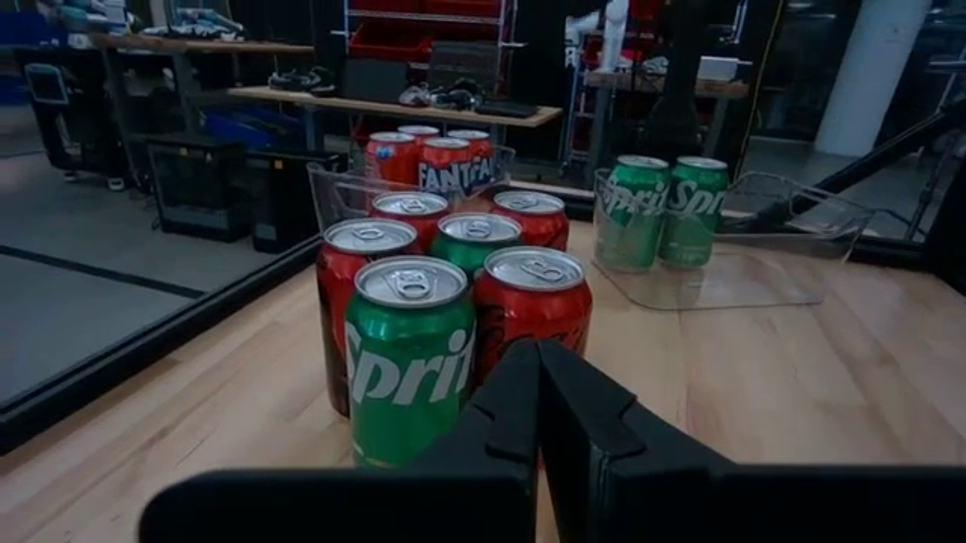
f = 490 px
Operator: Which way to the red can at (535, 208) from the tool tip, left or right?
Robot: right
Operator: How far forward, along the gripper's axis, is the red can at (535, 208) from the tips of the jaws? Answer in centimeters. Just the number.
Robot: 26.3
